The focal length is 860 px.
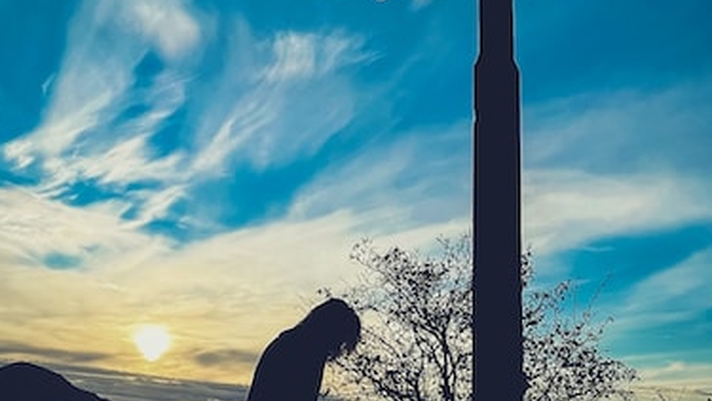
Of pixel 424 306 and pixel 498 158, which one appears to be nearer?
pixel 498 158

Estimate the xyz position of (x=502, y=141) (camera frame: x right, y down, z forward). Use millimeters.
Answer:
(1138, -458, 6660)

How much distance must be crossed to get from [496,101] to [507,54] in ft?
1.44

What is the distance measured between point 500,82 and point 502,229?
3.80 ft

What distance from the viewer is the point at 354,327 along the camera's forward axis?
10.6m

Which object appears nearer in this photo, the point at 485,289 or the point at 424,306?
the point at 485,289

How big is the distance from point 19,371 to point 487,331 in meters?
32.5

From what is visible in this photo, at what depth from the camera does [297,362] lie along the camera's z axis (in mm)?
10203

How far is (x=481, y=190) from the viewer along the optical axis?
6748 millimetres

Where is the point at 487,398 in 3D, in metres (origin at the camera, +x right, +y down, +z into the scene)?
(0.96, 1.44, 6.36)

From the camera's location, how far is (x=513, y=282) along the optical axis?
6.51 metres

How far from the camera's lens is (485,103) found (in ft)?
22.1

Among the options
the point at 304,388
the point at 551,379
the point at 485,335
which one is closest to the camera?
the point at 485,335

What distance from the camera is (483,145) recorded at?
6.73 m

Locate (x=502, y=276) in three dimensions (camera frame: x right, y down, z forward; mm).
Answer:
(1101, 568, 6481)

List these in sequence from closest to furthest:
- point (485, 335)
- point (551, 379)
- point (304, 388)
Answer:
point (485, 335)
point (304, 388)
point (551, 379)

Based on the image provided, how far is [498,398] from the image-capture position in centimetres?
635

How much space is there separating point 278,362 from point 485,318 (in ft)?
14.3

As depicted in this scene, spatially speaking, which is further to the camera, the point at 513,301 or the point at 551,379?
the point at 551,379

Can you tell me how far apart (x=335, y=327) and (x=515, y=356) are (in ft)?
14.4

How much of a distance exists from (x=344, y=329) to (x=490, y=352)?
4.32m

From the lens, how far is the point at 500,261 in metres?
6.48

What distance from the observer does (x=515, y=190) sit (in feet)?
22.0
